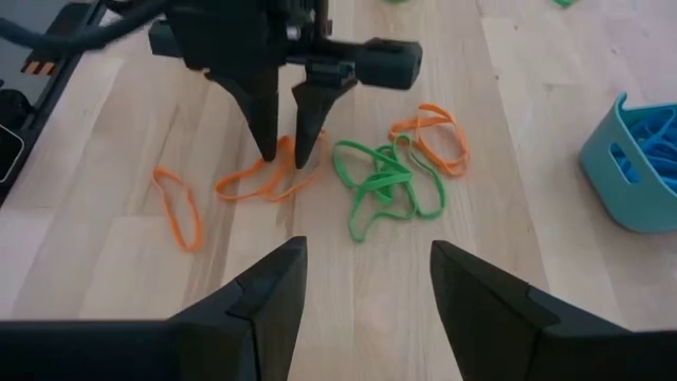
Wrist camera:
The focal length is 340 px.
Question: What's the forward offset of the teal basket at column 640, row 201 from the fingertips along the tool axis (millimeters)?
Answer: 123

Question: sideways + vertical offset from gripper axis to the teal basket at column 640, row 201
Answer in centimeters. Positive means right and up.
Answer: [+19.8, -3.3]

